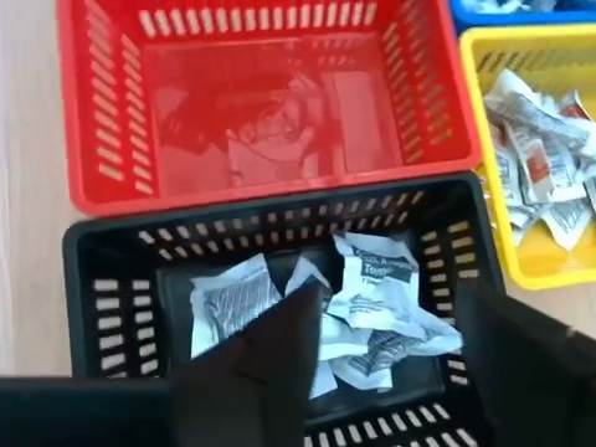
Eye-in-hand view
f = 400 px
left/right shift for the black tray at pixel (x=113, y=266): 100 mm to the left.
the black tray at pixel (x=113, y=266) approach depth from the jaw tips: 41 mm.
